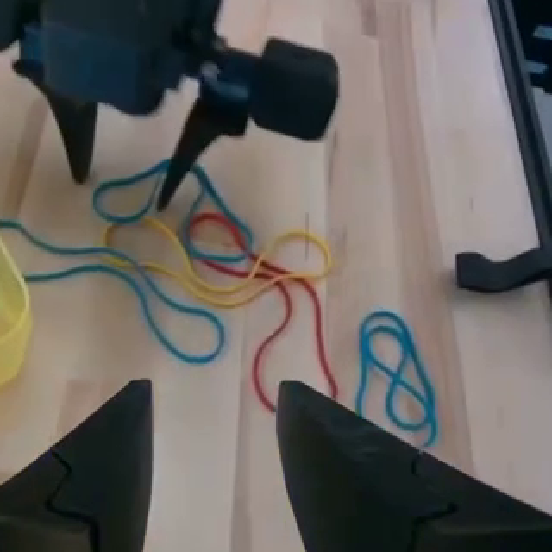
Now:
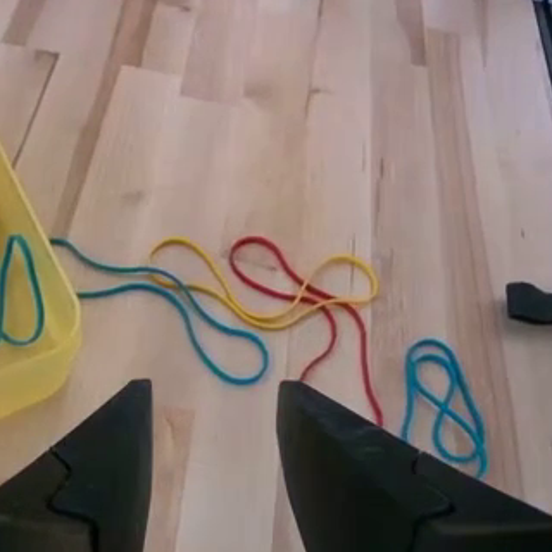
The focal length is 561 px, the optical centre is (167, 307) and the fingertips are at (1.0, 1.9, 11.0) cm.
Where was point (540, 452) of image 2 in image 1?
[487, 416]
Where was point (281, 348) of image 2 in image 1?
[237, 324]
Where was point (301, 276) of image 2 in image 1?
[255, 252]
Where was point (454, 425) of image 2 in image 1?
[406, 394]
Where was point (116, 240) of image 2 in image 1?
[68, 221]
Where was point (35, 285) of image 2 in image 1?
out of view
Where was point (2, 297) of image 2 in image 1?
out of view
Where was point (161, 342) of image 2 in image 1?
[116, 323]
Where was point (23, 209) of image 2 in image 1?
out of view
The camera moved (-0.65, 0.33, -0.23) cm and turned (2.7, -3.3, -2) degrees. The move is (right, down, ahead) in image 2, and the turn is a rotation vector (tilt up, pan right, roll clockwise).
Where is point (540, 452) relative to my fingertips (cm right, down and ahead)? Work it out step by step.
Match in image 1: (487, 416)
Lens distortion: small, but the point shifts too little to triangulate reliably
Estimated depth: about 28.5 cm
Right of the camera: about 19.2 cm
Down from the camera: about 7.5 cm
Offset = (right, down, depth) - fingertips = (19.2, 7.5, 28.5) - (1.0, 1.9, 11.0) = (18.2, 5.6, 17.5) cm
Would the fingertips close on that exact spot? no
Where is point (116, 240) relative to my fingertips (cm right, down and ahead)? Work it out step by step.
Match in image 1: (68, 221)
Lens distortion: small
Corrected for the turn = (68, 221) rotated by (-2.7, 3.3, 2) degrees = (104, 246)
Disparity in x = 104 - 116 = -12 px
Pixels from centre = 104 - 167 = -63 px
Depth = (focal length * move right - pixels from centre * move ahead) / disparity = (561 * (-0.65) - (-63) * (-0.23)) / (-12) = (-364.65 - 14.49) / (-12) = -379.14 / (-12) = 31.6 cm
Right of the camera = (x - centre x) * depth / focal length = (116 - 167) * 31.6 / 561 = -2.9 cm
Down from the camera = (y - centre y) * depth / focal length = (240 - 307) * 31.6 / 561 = -3.8 cm
Offset = (right, down, depth) - fingertips = (-2.9, -3.8, 31.6) - (1.0, 1.9, 11.0) = (-3.9, -5.7, 20.6) cm
Would the fingertips close on that exact spot? no
